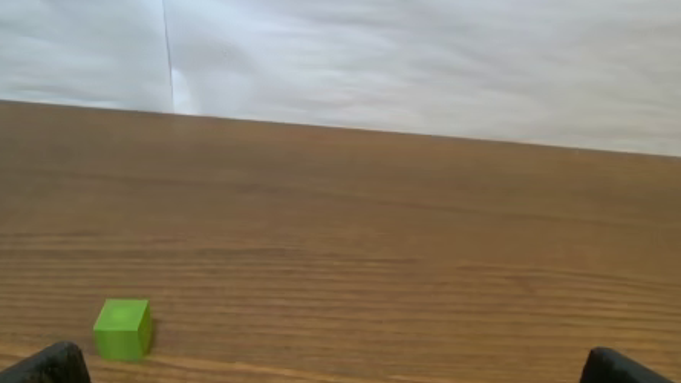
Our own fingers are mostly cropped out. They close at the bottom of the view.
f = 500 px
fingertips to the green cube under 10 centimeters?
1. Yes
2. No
2.
